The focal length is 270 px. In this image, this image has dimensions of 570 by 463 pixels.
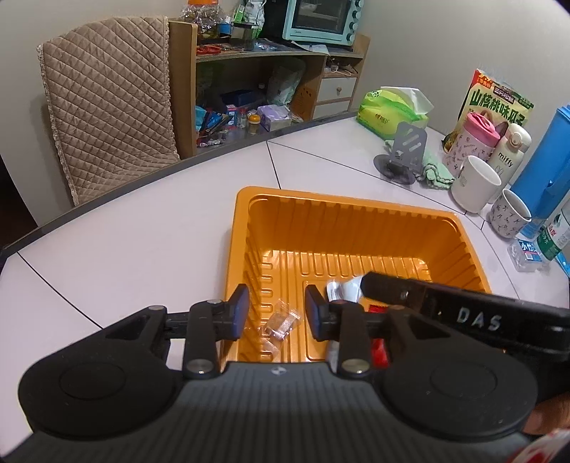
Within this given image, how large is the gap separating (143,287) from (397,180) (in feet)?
1.381

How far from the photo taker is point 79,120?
0.612 m

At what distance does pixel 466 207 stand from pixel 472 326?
0.423m

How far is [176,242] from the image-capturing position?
0.929 feet

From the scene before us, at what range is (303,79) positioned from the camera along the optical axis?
3.470ft

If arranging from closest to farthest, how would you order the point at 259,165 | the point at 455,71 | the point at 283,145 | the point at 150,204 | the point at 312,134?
the point at 150,204 → the point at 259,165 → the point at 283,145 → the point at 312,134 → the point at 455,71

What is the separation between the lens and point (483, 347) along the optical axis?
0.054 m

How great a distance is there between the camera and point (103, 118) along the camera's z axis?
669 mm

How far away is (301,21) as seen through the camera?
83.2 cm

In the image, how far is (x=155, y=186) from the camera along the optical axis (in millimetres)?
335

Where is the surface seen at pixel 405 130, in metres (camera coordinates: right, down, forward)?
(0.215, -0.161, 0.394)

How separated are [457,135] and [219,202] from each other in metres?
0.520

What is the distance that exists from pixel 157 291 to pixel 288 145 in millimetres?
324

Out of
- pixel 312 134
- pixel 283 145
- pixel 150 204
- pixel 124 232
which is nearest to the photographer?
pixel 124 232

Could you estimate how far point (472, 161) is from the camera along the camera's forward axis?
0.397 m

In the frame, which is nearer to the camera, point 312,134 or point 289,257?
point 289,257

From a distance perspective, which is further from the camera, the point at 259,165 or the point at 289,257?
the point at 259,165

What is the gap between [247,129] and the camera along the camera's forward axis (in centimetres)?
104.5

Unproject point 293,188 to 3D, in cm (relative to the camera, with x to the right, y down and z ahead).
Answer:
(2.2, -5.3, 37.6)

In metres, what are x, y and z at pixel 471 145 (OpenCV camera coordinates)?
(0.400, -0.167, 0.425)

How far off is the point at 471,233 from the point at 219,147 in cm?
45.7

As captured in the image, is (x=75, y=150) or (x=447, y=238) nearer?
(x=447, y=238)

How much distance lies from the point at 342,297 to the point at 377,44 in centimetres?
127.4
